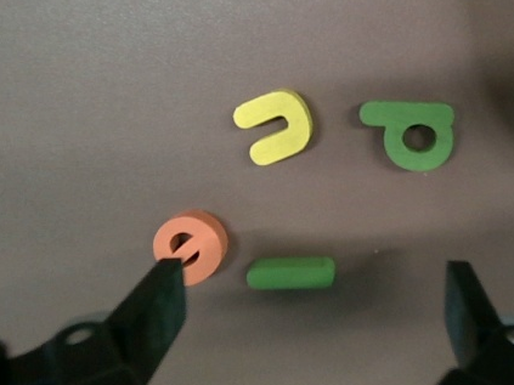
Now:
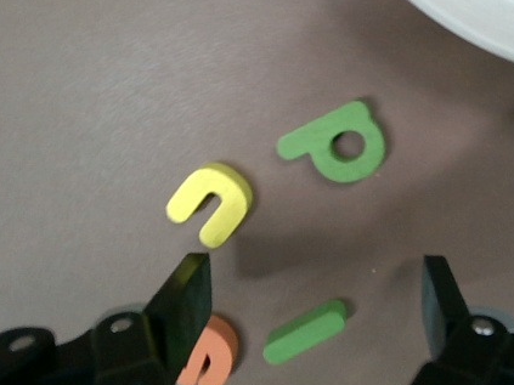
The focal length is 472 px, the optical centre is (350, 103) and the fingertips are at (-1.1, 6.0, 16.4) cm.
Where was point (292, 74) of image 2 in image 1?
[403, 53]
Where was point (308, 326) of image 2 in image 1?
[297, 270]
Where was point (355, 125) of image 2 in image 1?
[435, 125]
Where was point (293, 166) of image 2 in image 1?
[362, 131]
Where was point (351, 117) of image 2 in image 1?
[437, 116]
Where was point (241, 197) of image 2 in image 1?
[306, 134]
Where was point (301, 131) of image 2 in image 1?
[389, 106]
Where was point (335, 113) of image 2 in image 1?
[426, 106]
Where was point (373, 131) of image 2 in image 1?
[447, 137]
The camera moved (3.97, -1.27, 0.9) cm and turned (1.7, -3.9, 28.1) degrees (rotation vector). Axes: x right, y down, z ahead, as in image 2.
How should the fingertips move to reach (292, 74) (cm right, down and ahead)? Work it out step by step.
Same point in image 1: (403, 53)
Lens distortion: small
Without the rotation = (403, 53) rotated by (-1.7, 3.9, -28.1) degrees = (408, 39)
Shift in x = 408 − 292 = 116 px
Pixels from centre = 408 − 350 = 58 px
Depth = (focal length × move right − pixels from centre × move ahead) / shift = (472 × 3.97 − 58 × 0.9) / 116 = (1873.84 − 52.2) / 116 = 1821.64 / 116 = 15.7 cm
Right of the camera = (x − centre x) × depth / focal length = (292 − 350) × 15.7 / 472 = -1.9 cm
Down from the camera = (y − centre y) × depth / focal length = (74 − 103) × 15.7 / 472 = -1.0 cm
Offset = (right, down, depth) − fingertips = (-1.9, -1.0, 15.7) − (-1.1, 6.0, 16.4) = (-0.8, -7.0, -0.7) cm
Between the fingers? no
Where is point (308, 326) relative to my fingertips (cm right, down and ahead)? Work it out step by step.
Same point in image 1: (297, 270)
Lens distortion: small
Without the rotation = (297, 270) rotated by (-1.7, 3.9, -28.1) degrees = (417, 283)
Shift in x = 417 − 308 = 109 px
Pixels from centre = 417 − 350 = 67 px
Depth = (focal length × move right − pixels from centre × move ahead) / shift = (472 × 3.97 − 67 × 0.9) / 109 = (1873.84 − 60.3) / 109 = 1813.54 / 109 = 16.6 cm
Right of the camera = (x − centre x) × depth / focal length = (308 − 350) × 16.6 / 472 = -1.5 cm
Down from the camera = (y − centre y) × depth / focal length = (326 − 103) × 16.6 / 472 = 7.8 cm
Offset = (right, down, depth) − fingertips = (-1.5, 7.8, 16.6) − (-1.1, 6.0, 16.4) = (-0.4, 1.8, 0.2) cm
Between the fingers? no
